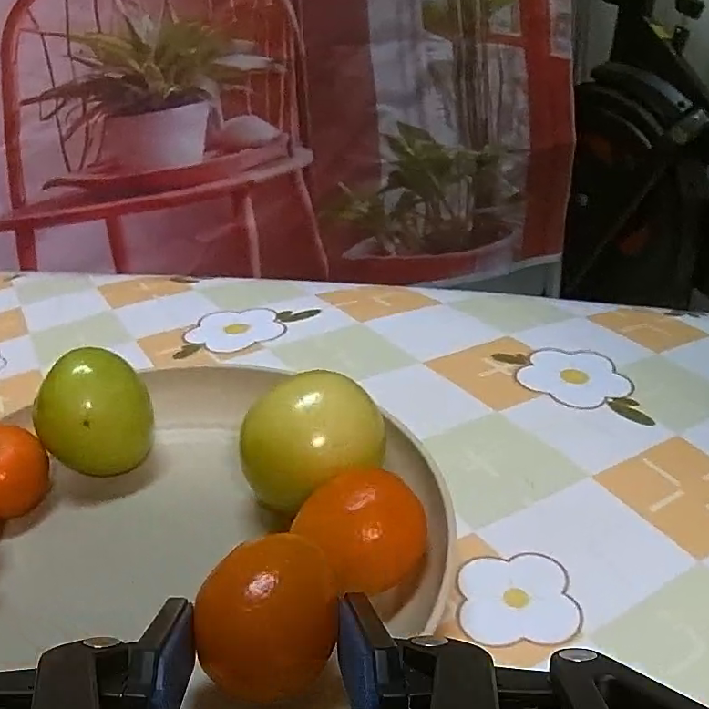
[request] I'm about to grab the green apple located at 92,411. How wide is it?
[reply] 4.5 centimetres.
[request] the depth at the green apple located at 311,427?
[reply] 20.6 centimetres.
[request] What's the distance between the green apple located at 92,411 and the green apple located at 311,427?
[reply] 8.2 centimetres.
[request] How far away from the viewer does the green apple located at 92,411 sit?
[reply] 23.8 centimetres.
